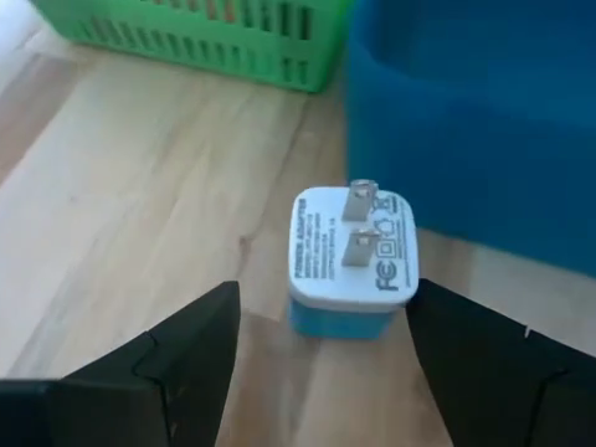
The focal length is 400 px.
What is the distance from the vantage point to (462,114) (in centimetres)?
9.5

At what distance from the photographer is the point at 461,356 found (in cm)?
7.9

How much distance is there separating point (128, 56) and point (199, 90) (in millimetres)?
41

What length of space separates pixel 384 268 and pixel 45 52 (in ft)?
0.627

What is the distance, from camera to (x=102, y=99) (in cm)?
17.5

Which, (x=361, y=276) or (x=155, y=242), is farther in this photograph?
(x=155, y=242)

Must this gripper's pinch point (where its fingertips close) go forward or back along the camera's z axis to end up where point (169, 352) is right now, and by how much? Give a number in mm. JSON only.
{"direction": "back", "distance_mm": 44}

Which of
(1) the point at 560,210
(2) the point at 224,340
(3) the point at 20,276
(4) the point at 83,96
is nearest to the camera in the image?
(2) the point at 224,340

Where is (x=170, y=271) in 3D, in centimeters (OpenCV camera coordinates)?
(-4.5, 1.7, 13.9)

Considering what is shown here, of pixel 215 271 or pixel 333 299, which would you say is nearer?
pixel 333 299

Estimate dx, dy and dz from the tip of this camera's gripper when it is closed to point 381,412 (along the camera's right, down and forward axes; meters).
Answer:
(0.017, 0.037, 0.012)

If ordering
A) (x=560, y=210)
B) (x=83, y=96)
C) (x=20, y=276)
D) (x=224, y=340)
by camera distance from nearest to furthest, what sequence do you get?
(x=224, y=340) → (x=560, y=210) → (x=20, y=276) → (x=83, y=96)

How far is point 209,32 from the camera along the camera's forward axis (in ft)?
0.509

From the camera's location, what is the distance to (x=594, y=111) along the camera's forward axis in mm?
185

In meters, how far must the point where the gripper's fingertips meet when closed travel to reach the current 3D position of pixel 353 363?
0.032

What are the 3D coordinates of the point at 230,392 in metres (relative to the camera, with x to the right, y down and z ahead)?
(-0.021, 0.052, 0.122)

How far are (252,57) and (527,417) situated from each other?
0.493 ft

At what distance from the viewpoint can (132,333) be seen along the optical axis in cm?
12.9

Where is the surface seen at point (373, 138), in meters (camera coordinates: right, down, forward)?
(0.021, -0.024, 0.115)

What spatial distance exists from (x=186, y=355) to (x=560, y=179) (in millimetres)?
99

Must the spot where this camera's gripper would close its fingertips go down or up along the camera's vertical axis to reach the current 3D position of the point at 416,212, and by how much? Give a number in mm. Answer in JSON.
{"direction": "up", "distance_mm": 24}

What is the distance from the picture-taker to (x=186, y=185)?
0.156 metres

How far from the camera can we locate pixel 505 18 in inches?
8.44

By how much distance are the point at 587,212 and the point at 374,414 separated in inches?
3.31

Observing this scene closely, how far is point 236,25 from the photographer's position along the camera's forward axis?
147 millimetres

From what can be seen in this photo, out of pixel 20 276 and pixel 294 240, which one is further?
pixel 20 276

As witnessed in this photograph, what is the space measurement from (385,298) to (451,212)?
0.053 meters
